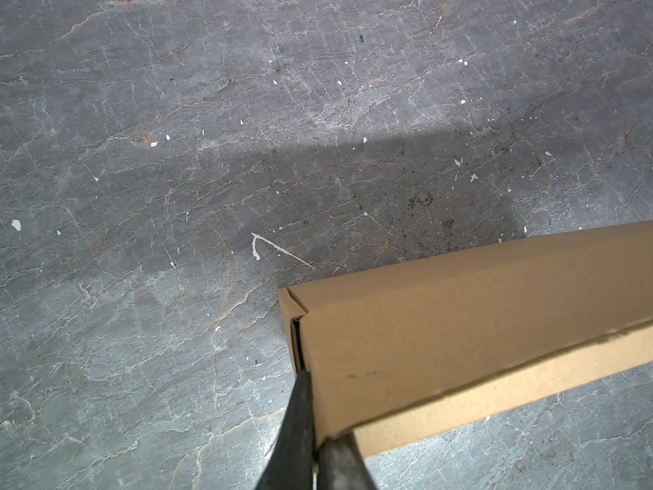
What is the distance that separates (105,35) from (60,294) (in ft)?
0.796

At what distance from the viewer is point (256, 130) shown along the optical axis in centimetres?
28.0

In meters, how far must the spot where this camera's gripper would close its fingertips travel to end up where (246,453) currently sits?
0.198

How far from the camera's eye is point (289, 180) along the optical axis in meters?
0.279

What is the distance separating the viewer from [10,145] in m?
0.236

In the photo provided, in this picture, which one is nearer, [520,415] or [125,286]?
[125,286]

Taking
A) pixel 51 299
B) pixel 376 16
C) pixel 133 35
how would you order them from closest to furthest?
pixel 51 299 < pixel 133 35 < pixel 376 16

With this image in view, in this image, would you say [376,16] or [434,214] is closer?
[434,214]

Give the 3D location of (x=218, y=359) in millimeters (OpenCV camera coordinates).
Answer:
(-96, 94, 245)

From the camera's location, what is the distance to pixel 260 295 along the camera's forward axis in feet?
0.850

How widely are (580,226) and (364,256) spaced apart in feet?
0.898

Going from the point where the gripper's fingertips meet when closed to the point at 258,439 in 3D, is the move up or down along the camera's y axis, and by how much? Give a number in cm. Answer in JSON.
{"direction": "down", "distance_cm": 11.1}

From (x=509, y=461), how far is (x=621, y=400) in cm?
14.9

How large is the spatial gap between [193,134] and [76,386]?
0.751 feet

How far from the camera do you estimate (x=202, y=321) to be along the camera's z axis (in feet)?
0.810

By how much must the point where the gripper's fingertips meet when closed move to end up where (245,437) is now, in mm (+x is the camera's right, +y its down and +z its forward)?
(-66, 108, 146)

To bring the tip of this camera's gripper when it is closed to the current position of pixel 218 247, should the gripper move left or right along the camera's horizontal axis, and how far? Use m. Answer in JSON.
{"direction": "left", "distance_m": 0.099}

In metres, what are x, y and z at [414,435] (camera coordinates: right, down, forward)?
(0.024, 0.049, 0.079)

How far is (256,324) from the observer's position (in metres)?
0.255

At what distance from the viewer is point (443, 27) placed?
34.3cm

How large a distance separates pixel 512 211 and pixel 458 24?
23.4 cm

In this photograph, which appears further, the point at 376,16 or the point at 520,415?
the point at 376,16

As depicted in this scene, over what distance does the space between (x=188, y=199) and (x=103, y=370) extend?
0.153 meters

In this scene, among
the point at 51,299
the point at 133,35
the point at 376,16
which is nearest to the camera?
the point at 51,299

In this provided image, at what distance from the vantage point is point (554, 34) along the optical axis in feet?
1.236

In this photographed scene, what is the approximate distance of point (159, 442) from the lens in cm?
22.9

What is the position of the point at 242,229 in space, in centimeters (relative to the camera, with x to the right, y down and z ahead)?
(-8.3, -1.5, 26.4)
